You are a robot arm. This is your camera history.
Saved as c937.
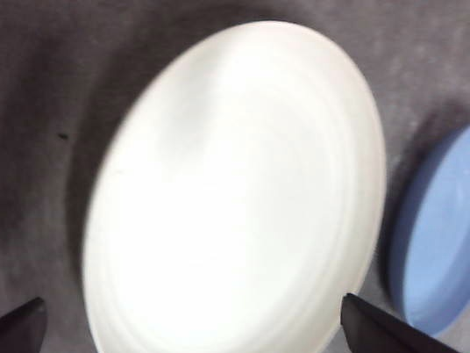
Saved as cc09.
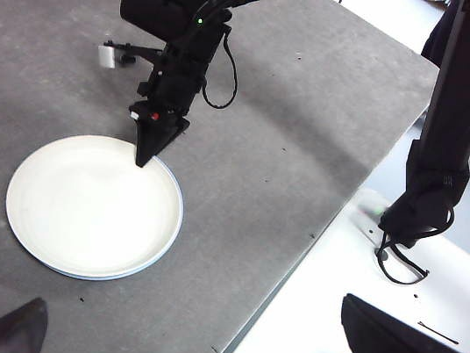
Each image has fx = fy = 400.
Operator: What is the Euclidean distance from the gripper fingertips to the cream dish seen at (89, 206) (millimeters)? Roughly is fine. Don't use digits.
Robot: four hundred fifteen millimetres
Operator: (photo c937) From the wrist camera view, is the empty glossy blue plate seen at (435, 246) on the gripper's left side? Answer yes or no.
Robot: no
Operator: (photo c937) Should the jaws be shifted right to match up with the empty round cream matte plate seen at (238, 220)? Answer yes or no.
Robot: yes
